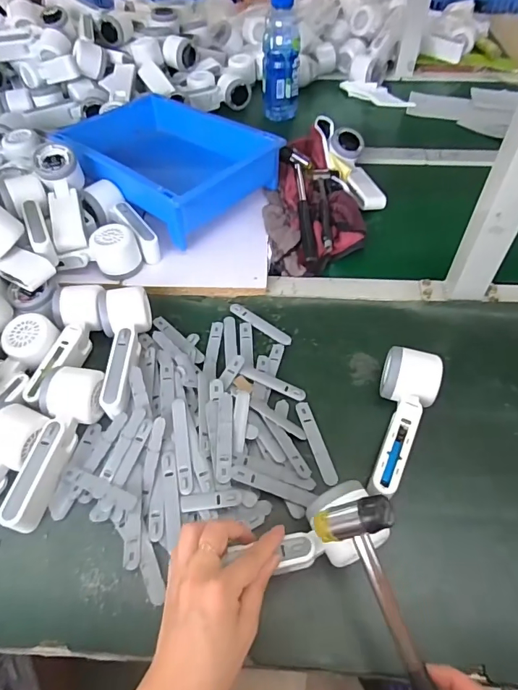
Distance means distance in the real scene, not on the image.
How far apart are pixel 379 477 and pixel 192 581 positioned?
188 millimetres

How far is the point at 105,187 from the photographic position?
65.9 centimetres

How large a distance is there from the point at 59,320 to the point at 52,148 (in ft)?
0.892

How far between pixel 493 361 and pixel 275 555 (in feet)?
1.175

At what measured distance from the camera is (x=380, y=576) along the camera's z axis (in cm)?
31.7

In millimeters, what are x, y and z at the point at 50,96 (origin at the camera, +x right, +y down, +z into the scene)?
(-426, -507, 903)

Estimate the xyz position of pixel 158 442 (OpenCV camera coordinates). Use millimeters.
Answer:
(-103, 99, 450)

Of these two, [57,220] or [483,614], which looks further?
[57,220]

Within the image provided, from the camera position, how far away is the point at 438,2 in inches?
51.33

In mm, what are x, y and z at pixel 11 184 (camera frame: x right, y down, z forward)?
(-343, -223, 615)

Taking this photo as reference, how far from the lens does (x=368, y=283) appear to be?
1.997 feet

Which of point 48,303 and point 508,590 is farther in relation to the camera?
point 48,303

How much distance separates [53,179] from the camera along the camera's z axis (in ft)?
2.047

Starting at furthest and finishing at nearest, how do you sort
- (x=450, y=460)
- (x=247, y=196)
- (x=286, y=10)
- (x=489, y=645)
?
(x=286, y=10)
(x=247, y=196)
(x=450, y=460)
(x=489, y=645)

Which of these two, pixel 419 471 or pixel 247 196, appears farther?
pixel 247 196

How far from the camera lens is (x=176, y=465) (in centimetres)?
43.9

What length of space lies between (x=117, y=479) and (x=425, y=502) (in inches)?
11.66

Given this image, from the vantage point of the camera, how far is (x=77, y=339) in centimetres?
52.2

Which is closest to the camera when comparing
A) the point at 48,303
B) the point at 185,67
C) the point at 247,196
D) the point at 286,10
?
the point at 48,303

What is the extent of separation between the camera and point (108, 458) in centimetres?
45.4

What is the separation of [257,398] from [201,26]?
3.166 ft

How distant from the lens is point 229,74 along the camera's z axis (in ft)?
3.068

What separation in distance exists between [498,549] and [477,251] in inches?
12.57
